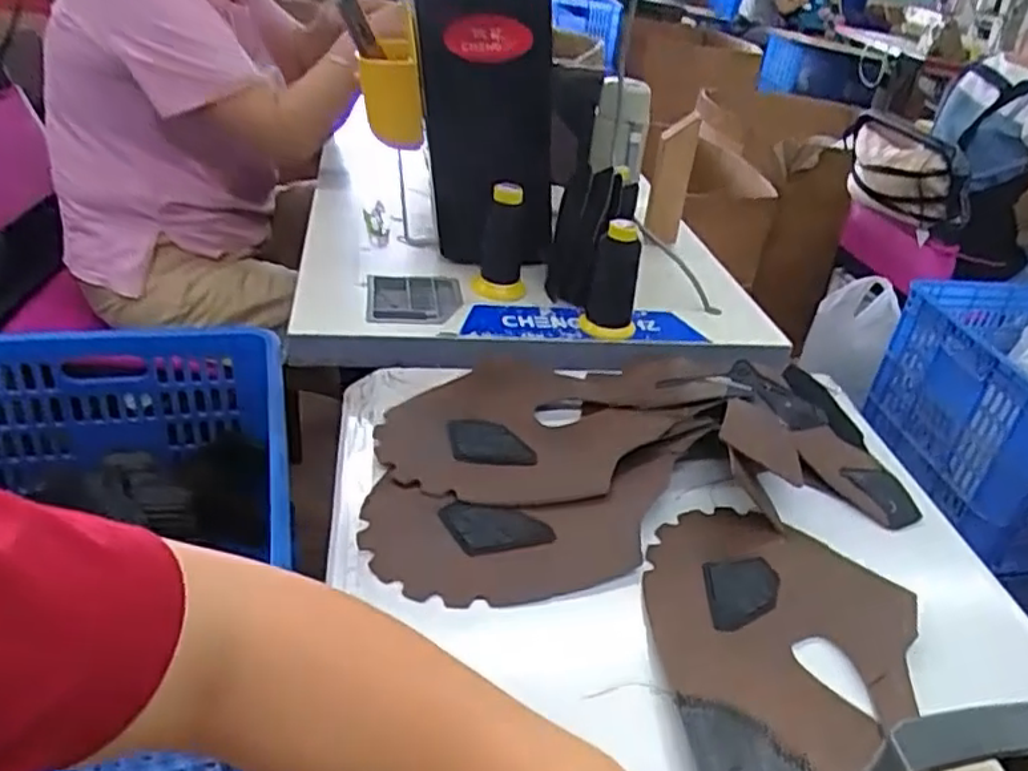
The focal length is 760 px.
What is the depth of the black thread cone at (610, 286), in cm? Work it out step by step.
Edges: (615, 218), (605, 340)
Real size ≈ 12.9 cm
Size in pixels = √((615 - 605)² + (340 - 218)²) = 122 px
Distance from the camera = focal length · real size / size in pixels = 760 · 12.9 / 122 = 80.4 cm
